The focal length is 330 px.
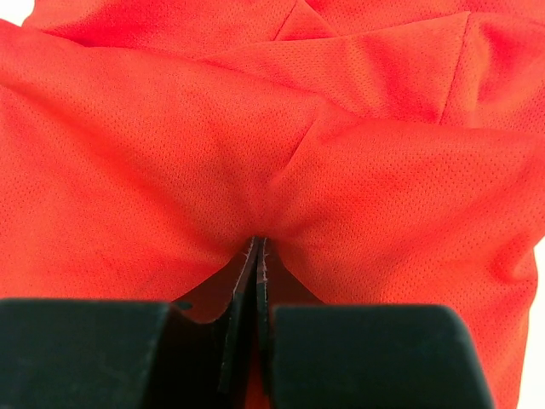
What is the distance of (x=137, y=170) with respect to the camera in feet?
0.421

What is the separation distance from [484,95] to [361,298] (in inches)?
3.72

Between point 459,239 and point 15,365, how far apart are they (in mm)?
124

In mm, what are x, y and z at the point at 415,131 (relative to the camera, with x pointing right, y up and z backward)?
(53, 29, -122)

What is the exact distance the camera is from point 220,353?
5.0 centimetres

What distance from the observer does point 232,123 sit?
0.407 feet

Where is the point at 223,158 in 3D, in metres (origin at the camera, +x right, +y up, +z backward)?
(-0.019, 0.020, -0.128)

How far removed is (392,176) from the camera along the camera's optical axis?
0.117 meters

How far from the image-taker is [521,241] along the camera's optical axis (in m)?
0.116

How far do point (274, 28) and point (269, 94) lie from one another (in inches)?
1.26

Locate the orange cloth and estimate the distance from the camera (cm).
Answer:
(256, 128), 12.4 cm

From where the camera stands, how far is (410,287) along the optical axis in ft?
0.394

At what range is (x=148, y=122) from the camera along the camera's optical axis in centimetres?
12.3

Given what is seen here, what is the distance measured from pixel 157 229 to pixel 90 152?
0.039 m

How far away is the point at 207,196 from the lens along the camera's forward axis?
0.432 feet
